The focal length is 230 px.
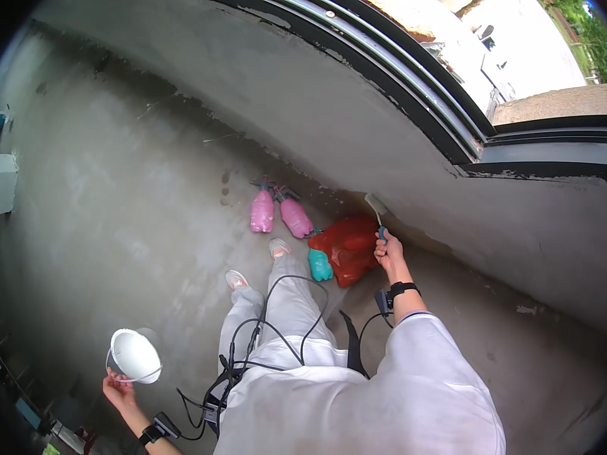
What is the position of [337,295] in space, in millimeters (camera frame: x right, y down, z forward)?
(224, 453, 1489)

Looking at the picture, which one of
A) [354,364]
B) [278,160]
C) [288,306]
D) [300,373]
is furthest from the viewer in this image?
[278,160]

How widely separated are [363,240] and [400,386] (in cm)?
114.5

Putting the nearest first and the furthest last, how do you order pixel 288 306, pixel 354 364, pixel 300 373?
1. pixel 300 373
2. pixel 354 364
3. pixel 288 306

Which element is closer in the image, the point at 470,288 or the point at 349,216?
the point at 470,288

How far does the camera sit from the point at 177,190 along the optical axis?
1272 millimetres

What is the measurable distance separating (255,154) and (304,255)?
0.66 meters

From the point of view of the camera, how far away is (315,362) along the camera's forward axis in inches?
17.33

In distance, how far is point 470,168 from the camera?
0.878 feet

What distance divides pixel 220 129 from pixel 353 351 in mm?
1334

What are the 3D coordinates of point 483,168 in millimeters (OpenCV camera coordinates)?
(248, -83, 243)

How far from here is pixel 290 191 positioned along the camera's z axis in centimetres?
124.5

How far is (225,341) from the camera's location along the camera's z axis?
855 mm

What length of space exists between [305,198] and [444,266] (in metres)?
0.85

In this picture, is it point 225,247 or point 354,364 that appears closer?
point 354,364

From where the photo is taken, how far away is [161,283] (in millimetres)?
1360

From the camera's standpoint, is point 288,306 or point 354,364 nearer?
point 354,364

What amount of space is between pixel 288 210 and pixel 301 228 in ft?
0.40

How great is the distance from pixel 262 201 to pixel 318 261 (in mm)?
457

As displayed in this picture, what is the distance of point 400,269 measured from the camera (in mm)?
548

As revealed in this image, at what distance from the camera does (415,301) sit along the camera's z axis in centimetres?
47.1

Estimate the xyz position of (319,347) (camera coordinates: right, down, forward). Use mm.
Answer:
(35, 278, 486)

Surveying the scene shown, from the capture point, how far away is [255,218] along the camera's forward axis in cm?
122.1
